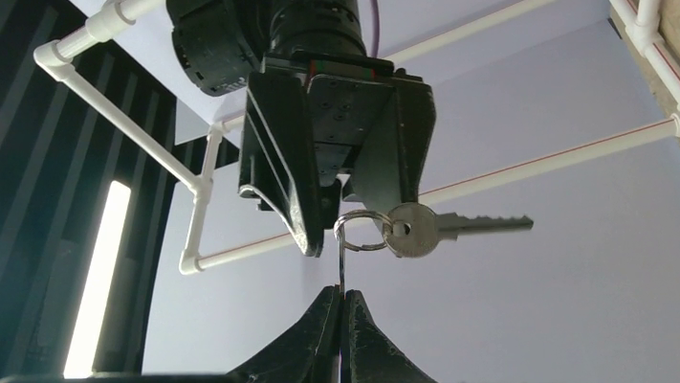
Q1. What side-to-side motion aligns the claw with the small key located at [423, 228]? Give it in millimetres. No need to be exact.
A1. Right 30 mm

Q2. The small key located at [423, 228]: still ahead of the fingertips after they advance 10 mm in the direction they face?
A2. Yes

